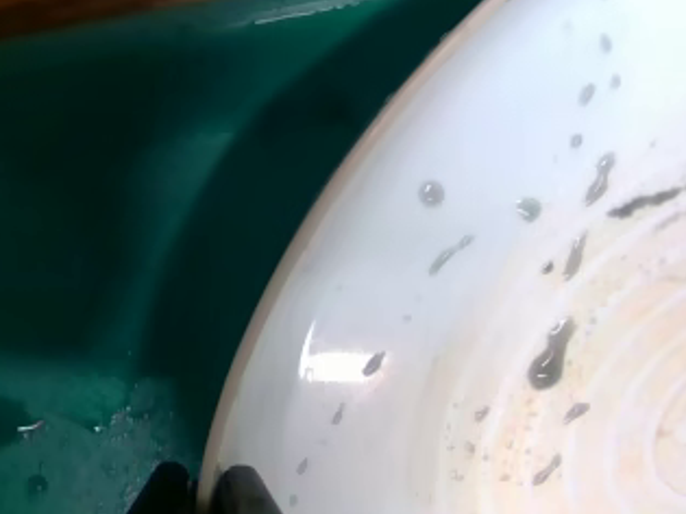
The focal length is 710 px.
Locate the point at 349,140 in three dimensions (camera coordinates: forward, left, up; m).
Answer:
(0.110, -0.001, 0.018)

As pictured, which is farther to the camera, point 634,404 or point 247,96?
point 634,404

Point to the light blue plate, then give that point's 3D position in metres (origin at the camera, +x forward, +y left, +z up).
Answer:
[552, 114], at (0.106, -0.029, 0.020)

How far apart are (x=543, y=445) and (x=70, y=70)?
9.5 cm

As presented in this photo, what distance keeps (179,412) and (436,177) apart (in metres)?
0.055

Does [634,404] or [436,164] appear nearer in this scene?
[436,164]

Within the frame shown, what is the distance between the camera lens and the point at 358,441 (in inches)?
4.41

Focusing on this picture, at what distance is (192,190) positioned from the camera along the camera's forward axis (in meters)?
0.105

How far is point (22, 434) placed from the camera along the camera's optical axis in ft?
0.350

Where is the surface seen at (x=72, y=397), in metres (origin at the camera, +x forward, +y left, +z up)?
(0.107, 0.043, -0.023)

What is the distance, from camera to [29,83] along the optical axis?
0.093 m

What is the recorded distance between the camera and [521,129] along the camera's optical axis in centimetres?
10.5

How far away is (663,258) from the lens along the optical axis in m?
0.119

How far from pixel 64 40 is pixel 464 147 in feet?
0.191

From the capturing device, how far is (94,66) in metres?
0.096

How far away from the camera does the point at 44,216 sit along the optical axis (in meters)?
0.099

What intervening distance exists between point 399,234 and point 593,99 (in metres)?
0.033

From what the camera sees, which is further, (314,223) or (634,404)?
(634,404)
